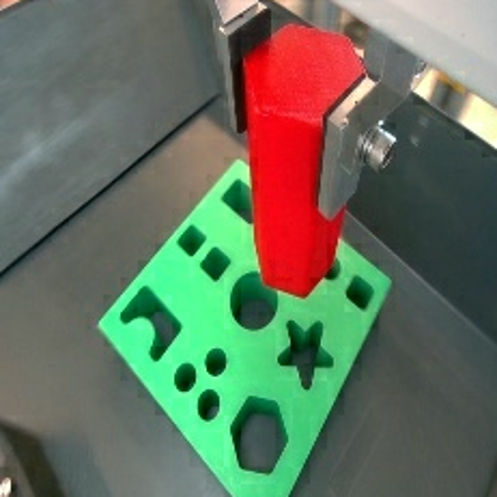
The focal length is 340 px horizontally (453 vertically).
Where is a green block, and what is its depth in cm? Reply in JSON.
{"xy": [237, 349], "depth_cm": 33.8}
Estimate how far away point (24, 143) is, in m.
0.427
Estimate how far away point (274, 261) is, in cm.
16.5
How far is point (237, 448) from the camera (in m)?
0.336
